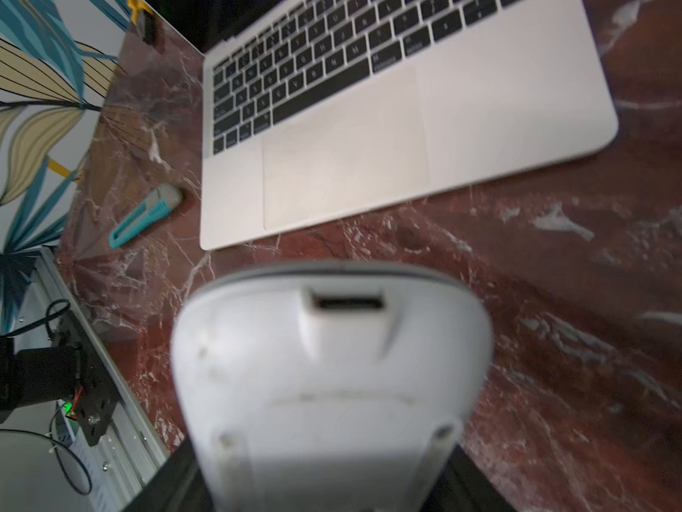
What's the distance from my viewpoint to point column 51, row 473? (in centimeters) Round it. approximately 37cm
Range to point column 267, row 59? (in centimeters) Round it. approximately 27cm
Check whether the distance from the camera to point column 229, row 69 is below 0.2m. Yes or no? no
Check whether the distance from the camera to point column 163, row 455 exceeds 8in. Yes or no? no
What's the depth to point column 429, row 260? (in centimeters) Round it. approximately 19cm
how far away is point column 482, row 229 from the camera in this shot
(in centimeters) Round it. approximately 18cm
